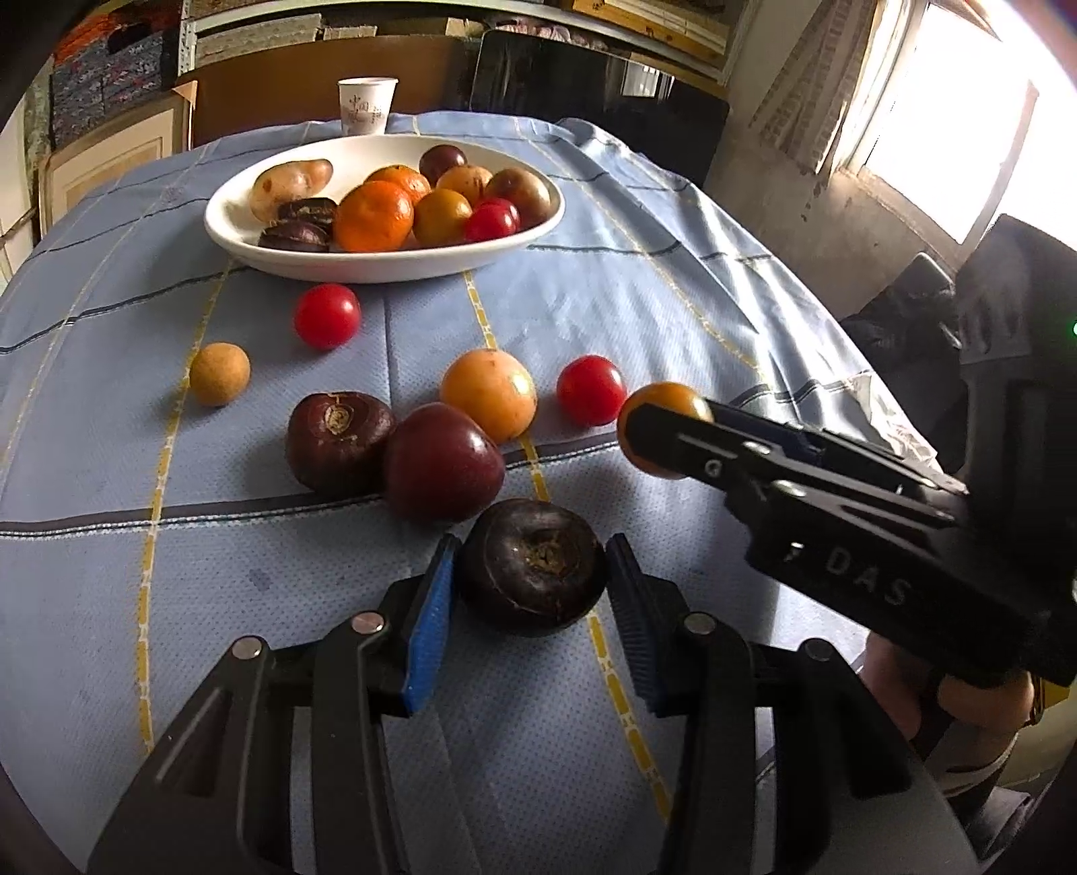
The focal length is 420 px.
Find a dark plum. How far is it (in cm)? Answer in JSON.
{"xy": [443, 462], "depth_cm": 12.1}
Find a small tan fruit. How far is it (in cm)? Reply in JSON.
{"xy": [219, 374], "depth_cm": 13.2}
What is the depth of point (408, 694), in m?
0.06
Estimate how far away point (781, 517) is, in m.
0.07
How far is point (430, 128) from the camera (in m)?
0.43
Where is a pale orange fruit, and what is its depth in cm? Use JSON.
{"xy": [489, 394], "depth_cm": 14.9}
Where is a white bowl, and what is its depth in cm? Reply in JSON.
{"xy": [377, 266], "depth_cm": 17.3}
